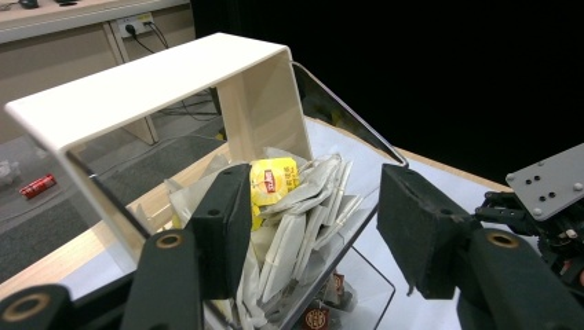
Q: Please compare pixel <229, 61> and pixel <127, 215> and say which is nearer to the camera.
A: Going with pixel <127, 215>.
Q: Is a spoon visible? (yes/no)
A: no
Q: Pixel <4, 121> is it farther from camera than the tea bags located at <303, 227>? (yes/no)
A: yes
